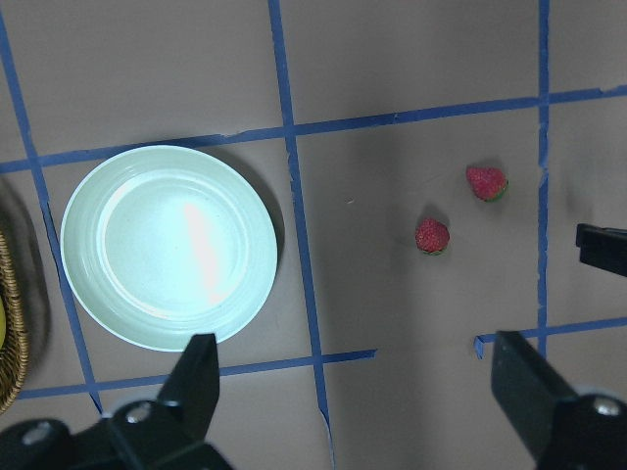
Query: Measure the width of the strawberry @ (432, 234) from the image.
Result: About 31 millimeters.
